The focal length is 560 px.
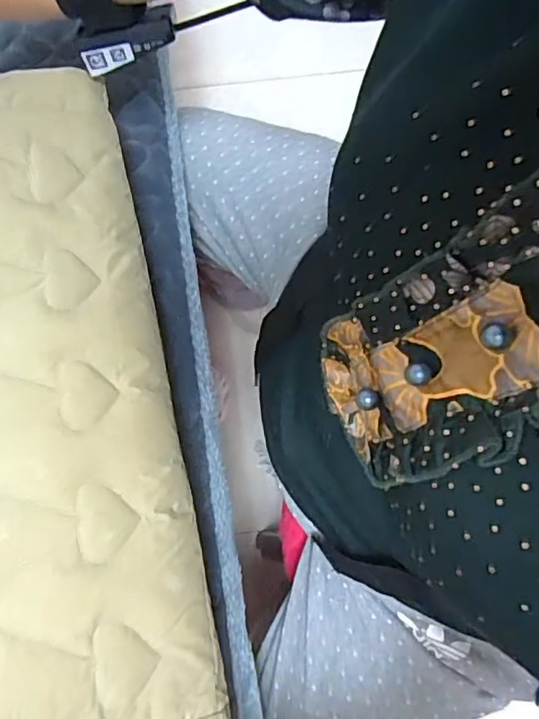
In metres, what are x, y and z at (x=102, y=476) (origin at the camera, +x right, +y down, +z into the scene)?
(-0.106, 0.073, 0.335)

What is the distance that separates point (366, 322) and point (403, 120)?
7.5cm

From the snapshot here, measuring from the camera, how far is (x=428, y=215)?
210mm

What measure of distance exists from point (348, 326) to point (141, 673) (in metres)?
0.237

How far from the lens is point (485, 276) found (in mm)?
194

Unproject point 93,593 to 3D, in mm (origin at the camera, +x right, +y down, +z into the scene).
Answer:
(-106, 138, 316)

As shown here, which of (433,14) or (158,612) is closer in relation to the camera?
(433,14)

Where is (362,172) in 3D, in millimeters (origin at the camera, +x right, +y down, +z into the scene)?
(34, -73, 229)

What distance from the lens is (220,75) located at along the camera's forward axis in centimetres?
103.0

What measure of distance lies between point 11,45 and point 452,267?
45.3cm

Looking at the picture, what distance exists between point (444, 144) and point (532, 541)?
0.131 meters

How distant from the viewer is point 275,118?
3.702 feet

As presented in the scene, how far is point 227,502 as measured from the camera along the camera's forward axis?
0.451 m

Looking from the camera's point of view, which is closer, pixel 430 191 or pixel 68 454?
pixel 430 191

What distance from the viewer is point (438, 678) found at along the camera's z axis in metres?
0.414

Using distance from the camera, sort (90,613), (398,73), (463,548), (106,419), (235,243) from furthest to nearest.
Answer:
(235,243), (106,419), (90,613), (398,73), (463,548)

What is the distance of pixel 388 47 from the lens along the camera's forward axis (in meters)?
0.227

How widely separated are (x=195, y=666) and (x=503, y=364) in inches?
10.05

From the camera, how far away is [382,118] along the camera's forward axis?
0.226 meters

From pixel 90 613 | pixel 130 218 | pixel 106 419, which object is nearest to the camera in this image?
pixel 90 613

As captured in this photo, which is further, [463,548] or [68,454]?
[68,454]

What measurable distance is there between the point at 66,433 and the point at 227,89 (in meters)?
0.911

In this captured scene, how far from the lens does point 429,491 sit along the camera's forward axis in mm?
210
